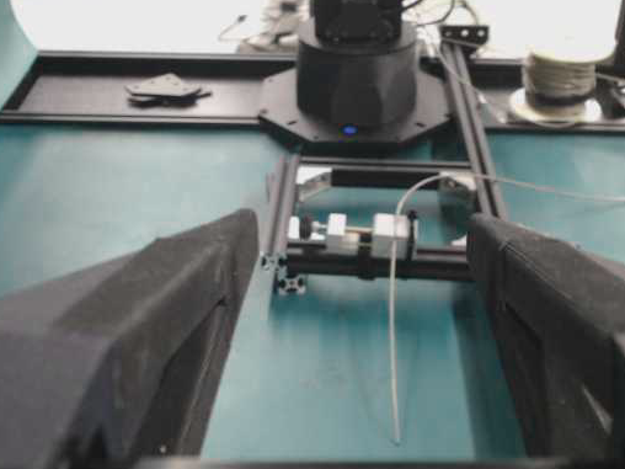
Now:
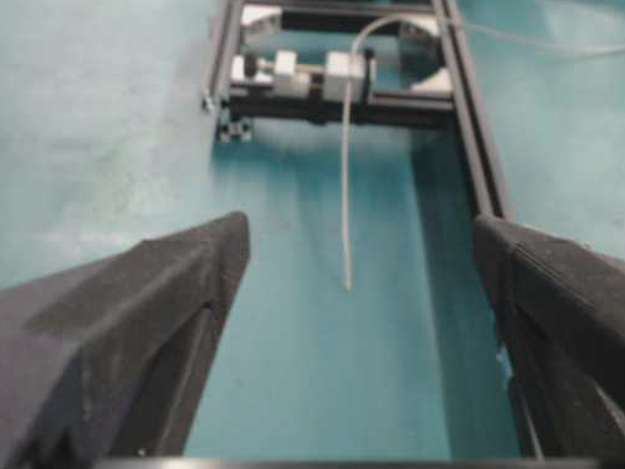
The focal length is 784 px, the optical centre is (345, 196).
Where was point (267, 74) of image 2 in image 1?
[320, 234]
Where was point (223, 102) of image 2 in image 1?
[280, 260]
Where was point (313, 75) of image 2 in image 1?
[361, 235]
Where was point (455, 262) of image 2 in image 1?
[497, 413]
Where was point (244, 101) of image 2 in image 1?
[299, 259]
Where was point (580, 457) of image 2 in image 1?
on the gripper
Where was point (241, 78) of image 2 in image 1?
[297, 237]
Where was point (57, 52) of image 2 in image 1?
[129, 210]
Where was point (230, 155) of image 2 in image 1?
[287, 308]
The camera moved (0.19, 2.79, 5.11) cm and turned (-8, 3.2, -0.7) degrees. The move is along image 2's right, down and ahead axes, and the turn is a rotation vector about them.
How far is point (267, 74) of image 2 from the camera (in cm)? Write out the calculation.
In image 1: (320, 234)
Lens distortion: small
With the camera's turn undone = (320, 234) rotated by (8, -3.2, 0.7) degrees = (276, 124)
Disparity in y = 124 − 74 = 50 px
Pixels from centre = 124 − 196 = -72 px
Depth = (focal length × move down − pixels from centre × move ahead) / disparity = (784 × 2.79 − (-72) × 5.11) / 50 = (2187.36 − (-367.92)) / 50 = 2555.28 / 50 = 51.1 cm
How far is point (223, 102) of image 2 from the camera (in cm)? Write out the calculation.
In image 1: (280, 260)
Lens distortion: small
With the camera's turn undone = (280, 260) rotated by (8, -3.2, 0.7) degrees = (236, 149)
Disparity in y = 149 − 102 = 47 px
Pixels from centre = 149 − 196 = -47 px
Depth = (focal length × move down − pixels from centre × move ahead) / disparity = (784 × 2.79 − (-47) × 5.11) / 47 = (2187.36 − (-240.17)) / 47 = 2427.53 / 47 = 51.6 cm
